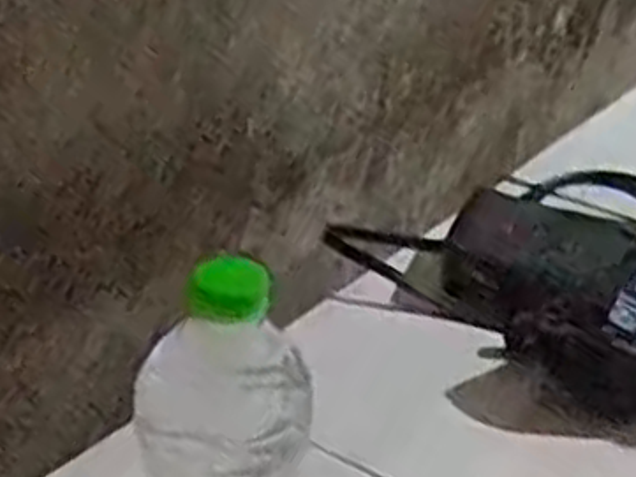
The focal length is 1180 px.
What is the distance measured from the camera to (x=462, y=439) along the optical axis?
32.52 inches

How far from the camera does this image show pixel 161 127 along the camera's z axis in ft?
4.254

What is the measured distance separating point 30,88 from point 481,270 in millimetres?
465

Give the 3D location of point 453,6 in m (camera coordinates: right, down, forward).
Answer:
(0.199, -0.342, 1.741)

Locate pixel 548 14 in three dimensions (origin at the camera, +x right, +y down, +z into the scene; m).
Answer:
(0.405, -0.392, 2.078)

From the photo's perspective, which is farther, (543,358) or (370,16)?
(370,16)

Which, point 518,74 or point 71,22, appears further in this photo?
point 518,74

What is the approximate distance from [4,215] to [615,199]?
607 mm

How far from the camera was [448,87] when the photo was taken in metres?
1.825

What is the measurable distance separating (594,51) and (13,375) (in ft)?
4.919

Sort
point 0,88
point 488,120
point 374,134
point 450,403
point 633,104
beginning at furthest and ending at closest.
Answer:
point 488,120, point 374,134, point 633,104, point 0,88, point 450,403

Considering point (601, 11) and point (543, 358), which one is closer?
point (543, 358)

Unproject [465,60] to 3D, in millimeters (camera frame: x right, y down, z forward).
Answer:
(231, -278, 1849)

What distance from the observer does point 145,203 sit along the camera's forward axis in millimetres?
1324

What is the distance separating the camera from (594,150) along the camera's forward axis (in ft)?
4.445

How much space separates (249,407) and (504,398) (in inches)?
16.83

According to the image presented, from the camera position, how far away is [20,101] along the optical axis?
3.659 feet

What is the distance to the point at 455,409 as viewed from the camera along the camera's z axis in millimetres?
857

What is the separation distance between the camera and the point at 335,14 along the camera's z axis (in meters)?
1.496

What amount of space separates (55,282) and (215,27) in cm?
32.9

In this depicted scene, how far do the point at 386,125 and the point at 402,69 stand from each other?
3.28 inches

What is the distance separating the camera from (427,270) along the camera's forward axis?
101.8 centimetres

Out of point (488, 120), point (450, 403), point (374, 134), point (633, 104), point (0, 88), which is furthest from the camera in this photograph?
point (488, 120)
